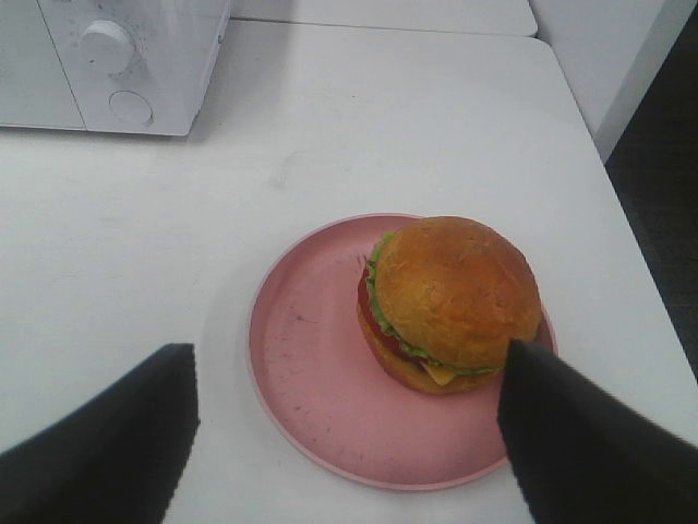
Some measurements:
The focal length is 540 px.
**Is the burger at x=453, y=307 less than 10 cm from the gripper's fingertips?**
no

